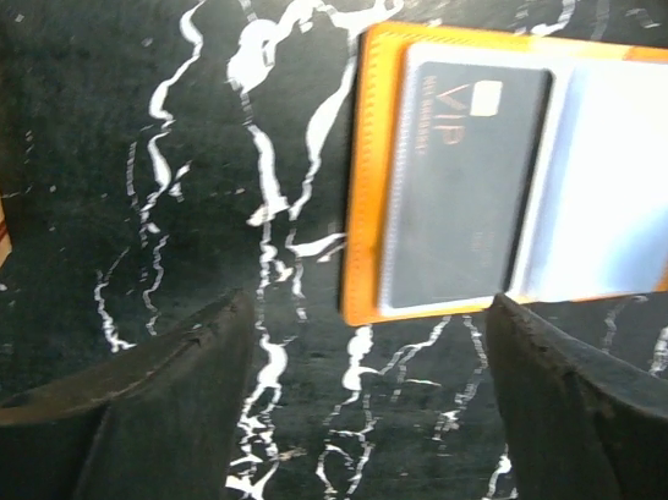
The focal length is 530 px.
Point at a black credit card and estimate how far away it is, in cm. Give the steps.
Pixel: (475, 100)
Endpoints: (448, 302), (481, 51)
Size in pixels = √((481 - 448)² + (302 - 51)²) = 253 px
Real size ≈ 9.0 cm
Distance = focal length · real size / size in pixels = 530 · 9.0 / 253 = 18.9 cm
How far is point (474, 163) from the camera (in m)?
0.182
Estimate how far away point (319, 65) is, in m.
0.159
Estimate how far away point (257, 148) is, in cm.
16.3
